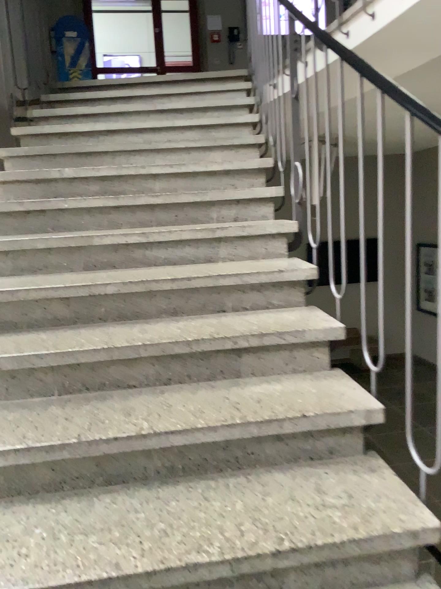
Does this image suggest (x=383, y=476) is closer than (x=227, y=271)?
Yes

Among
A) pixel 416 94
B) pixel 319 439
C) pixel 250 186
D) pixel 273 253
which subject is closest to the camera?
pixel 319 439

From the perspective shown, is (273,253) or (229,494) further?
(273,253)

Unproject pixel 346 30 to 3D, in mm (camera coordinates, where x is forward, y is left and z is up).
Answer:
(2725, -714, 1444)

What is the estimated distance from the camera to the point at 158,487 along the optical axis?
1.31 m

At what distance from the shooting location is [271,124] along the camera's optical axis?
2.80m

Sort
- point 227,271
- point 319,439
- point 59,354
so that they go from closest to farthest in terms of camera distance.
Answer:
point 319,439
point 59,354
point 227,271

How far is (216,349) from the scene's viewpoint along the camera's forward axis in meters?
1.60

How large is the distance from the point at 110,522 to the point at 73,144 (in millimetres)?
2451

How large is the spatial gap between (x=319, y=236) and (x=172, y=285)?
1.96 feet

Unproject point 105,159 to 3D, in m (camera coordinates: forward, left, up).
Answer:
(2.88, 0.67, 0.76)

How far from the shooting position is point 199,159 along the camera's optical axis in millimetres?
2748

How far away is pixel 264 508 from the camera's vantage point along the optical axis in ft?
3.91

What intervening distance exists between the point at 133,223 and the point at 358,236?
3.80 feet

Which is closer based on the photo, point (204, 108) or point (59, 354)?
point (59, 354)

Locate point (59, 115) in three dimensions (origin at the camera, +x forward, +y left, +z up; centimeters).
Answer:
(347, 114, 123)

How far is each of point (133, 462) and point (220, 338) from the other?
47 cm

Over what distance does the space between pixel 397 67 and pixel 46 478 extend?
2920mm

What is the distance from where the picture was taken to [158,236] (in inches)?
85.3

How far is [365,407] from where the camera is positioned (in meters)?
1.38

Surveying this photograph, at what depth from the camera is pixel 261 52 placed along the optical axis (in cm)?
276

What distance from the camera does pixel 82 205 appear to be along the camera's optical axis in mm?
2396

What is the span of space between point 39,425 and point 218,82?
3282mm
